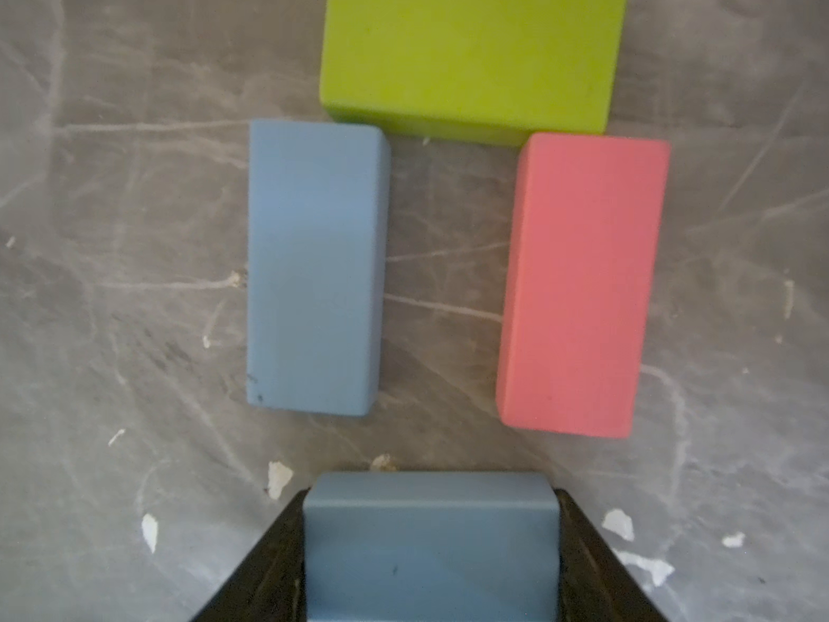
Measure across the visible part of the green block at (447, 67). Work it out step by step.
True size ≈ 5.9 cm
Edges: (321, 67), (616, 67)
Size in the image = 616 − 321 = 295 px
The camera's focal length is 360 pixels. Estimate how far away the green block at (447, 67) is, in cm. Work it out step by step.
Depth = focal length × true size / size in the image = 360 × 5.9 / 295 = 7.2 cm
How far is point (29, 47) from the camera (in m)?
0.087
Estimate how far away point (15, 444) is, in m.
0.099
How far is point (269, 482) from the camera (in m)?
0.097
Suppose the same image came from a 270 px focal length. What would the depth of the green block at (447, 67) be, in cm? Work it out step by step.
Depth = focal length × true size / size in the image = 270 × 5.9 / 295 = 5.4 cm
